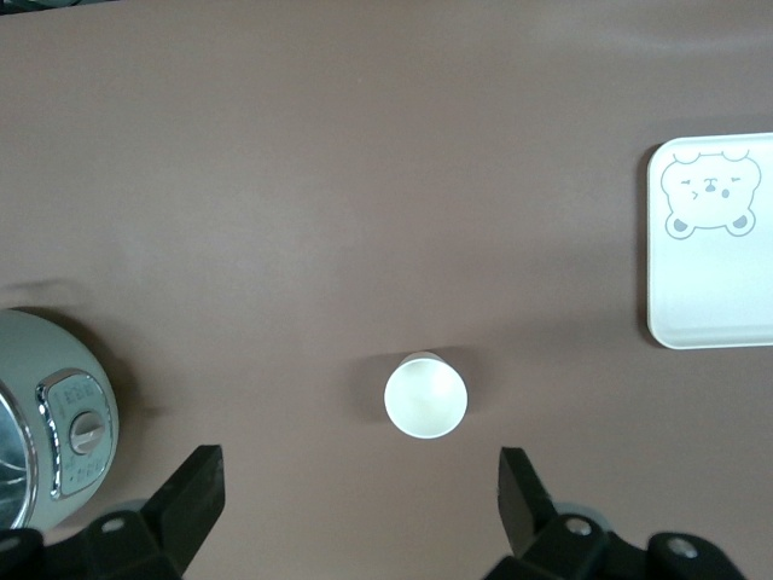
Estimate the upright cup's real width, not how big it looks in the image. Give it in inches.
around 3 inches
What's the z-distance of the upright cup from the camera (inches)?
around 18 inches
